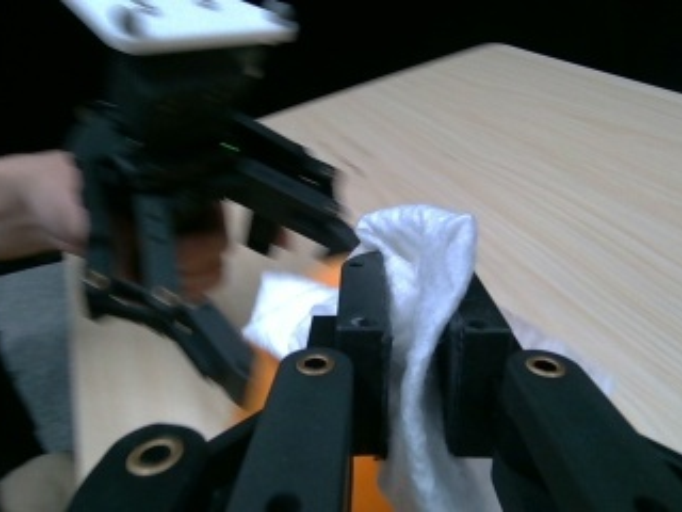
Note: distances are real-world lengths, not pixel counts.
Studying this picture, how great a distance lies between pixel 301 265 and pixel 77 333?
0.16 meters

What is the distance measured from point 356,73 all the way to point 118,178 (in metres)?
0.59

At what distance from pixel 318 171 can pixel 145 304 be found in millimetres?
94

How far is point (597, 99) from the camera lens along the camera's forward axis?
482mm

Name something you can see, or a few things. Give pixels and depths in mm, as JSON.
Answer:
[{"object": "crumpled white wipe", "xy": [420, 321], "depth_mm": 85}]

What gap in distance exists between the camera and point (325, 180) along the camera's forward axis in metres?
0.21

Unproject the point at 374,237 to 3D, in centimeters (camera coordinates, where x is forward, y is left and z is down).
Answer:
(10.8, -0.8, -0.4)

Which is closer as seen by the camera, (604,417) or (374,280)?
(604,417)

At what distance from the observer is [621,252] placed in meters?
0.30

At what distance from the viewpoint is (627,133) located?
0.42m

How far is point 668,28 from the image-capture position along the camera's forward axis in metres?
1.25

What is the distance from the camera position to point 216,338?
146mm

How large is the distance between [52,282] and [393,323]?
5.481 ft

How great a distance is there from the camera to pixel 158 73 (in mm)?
159

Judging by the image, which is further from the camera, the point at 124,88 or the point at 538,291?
the point at 538,291

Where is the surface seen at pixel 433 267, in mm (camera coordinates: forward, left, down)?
(89, -18, 2)

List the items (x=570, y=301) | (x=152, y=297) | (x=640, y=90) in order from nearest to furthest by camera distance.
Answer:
(x=152, y=297)
(x=570, y=301)
(x=640, y=90)

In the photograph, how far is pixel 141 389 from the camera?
27.8 centimetres
